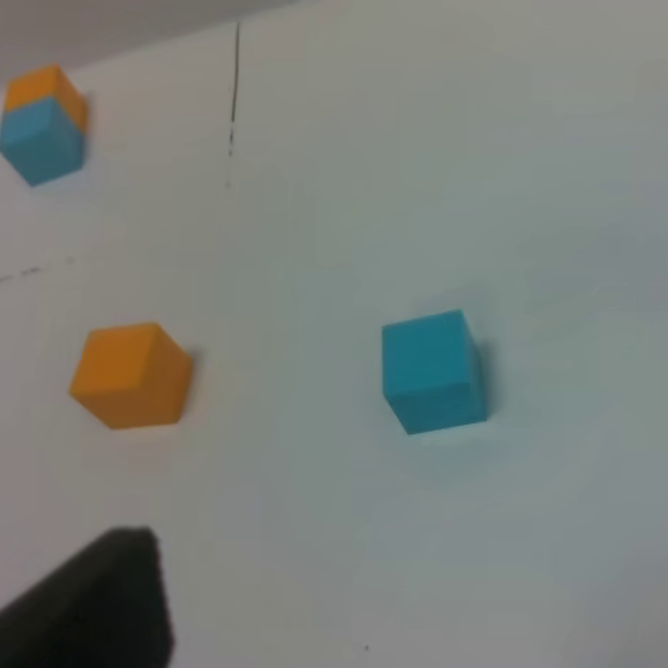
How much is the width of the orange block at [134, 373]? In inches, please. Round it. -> 2 inches
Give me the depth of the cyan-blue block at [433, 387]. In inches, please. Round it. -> 14 inches
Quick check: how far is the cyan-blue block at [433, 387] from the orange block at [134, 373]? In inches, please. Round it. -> 6 inches
